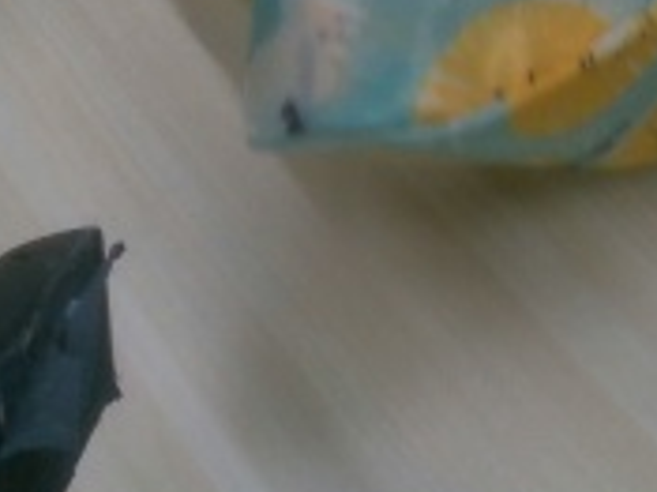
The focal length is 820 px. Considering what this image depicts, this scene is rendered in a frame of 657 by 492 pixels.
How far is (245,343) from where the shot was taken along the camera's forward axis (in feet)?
0.587

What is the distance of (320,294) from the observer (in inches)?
7.39

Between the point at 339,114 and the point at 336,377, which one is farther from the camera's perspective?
the point at 336,377

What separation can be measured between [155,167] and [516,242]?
9.1 cm

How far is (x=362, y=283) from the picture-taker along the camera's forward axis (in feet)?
0.626

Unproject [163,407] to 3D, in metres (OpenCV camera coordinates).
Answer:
(-0.034, 0.033, 0.169)

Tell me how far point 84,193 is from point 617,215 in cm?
13.4

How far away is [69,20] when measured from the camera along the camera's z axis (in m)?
0.224

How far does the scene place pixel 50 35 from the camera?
220 mm

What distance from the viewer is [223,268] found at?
0.188 m

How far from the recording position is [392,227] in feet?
0.656

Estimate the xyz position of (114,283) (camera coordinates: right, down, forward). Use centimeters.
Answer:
(-4.8, 0.8, 18.3)

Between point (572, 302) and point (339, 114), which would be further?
point (572, 302)

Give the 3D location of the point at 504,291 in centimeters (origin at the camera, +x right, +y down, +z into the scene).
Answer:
(4.2, 1.1, 19.5)

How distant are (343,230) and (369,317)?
23 mm

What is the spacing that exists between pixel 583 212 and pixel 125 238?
0.115m

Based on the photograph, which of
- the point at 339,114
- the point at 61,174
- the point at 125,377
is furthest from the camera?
the point at 61,174

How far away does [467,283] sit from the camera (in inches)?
7.66

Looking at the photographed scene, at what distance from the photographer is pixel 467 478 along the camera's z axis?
169 millimetres

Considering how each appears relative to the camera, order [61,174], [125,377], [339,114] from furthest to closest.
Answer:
[61,174], [125,377], [339,114]

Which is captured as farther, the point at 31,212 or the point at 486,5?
the point at 31,212

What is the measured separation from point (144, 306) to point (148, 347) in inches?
0.40

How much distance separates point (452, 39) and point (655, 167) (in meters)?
0.106
